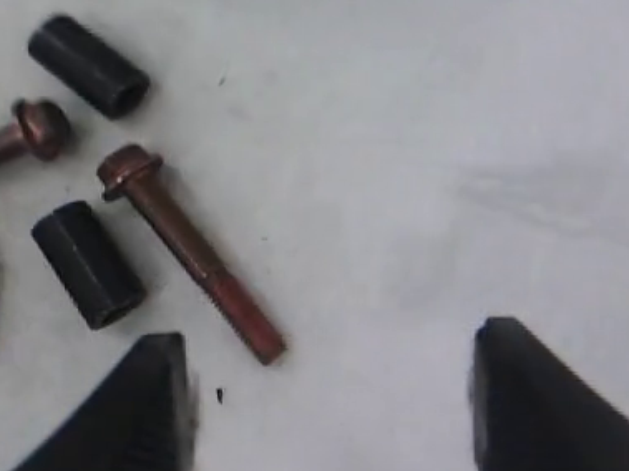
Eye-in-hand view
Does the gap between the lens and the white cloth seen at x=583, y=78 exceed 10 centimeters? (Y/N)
Y
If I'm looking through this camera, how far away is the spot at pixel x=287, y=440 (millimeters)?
234
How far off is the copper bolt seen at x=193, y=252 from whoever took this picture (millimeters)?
232
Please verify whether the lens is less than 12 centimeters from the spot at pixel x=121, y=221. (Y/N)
N
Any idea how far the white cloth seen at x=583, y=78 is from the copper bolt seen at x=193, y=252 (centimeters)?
12.3
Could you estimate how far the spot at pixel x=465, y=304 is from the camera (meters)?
0.232
